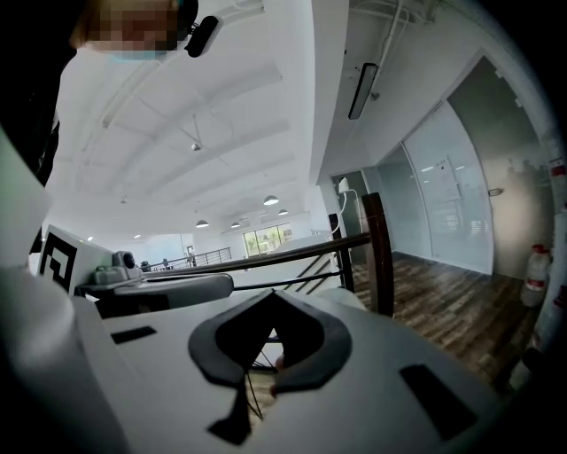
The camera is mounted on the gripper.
How far is the dark railing @ (376, 249) from me, looking through this camera? Measure in m. Leave out the unit. Answer: 0.79
Estimate, in the real 3D scene, the distance from point (157, 250) to point (334, 159). Measure in m. Leave out the unit. Answer: 7.65
What depth would a depth sensor at the camera report for point (157, 250)? Measure in m. Leave out the unit. Answer: 4.77
what's the gap in depth from point (205, 151) to point (221, 178)
Measure in m. Leave out the unit. Answer: 1.37
I need to know which of point (334, 159) and point (210, 128) is farther from the camera. Answer: point (334, 159)
If I'm looking through this camera, how far away is point (258, 157)? Measure in m. Leave out the unit. Answer: 3.60
